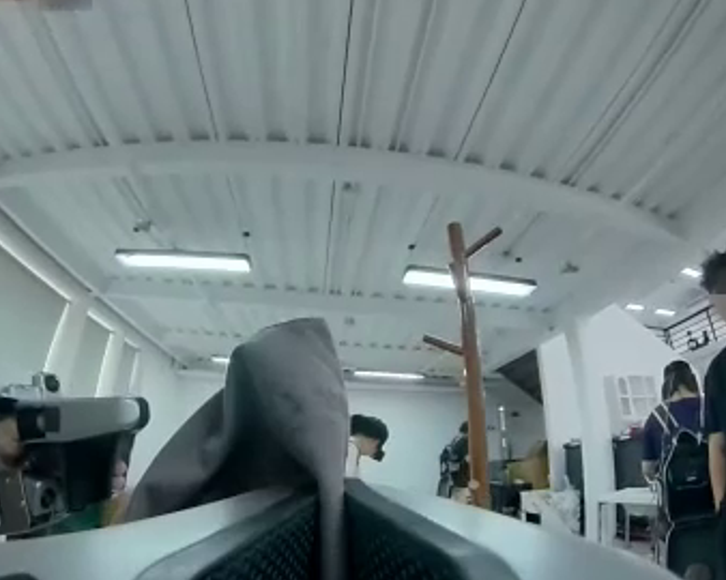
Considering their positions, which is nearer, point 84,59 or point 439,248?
point 84,59

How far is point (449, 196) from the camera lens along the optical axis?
2281mm

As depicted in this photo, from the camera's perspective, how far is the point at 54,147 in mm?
1605

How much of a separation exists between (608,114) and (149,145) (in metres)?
2.776

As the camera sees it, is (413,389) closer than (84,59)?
No

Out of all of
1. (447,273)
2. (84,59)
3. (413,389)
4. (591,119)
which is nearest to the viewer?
(84,59)

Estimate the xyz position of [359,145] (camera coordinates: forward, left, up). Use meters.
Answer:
(1.900, 0.010, 0.878)

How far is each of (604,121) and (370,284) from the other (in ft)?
7.929

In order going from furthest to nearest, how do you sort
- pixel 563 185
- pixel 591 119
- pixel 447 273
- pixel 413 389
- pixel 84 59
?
pixel 413 389 > pixel 447 273 > pixel 563 185 > pixel 591 119 > pixel 84 59

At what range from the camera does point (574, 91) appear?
4.917 ft

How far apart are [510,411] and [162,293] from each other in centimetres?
588.1

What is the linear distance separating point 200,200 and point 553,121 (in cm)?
241.3

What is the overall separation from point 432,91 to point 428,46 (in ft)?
0.812

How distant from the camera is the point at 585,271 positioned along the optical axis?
117.71 inches

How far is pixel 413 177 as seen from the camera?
1.898m

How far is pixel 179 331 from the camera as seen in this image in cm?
444.5

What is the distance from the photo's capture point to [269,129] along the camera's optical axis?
1.784 metres

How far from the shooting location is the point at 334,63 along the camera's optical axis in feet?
4.761

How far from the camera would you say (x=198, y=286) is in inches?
130.89

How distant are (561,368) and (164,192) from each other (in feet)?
15.945

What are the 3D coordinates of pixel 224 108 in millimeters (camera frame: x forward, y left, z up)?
(1625, 757, 1040)

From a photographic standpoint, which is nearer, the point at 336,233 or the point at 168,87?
the point at 168,87

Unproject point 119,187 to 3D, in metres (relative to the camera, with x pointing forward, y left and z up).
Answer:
(2.042, 1.822, 0.818)
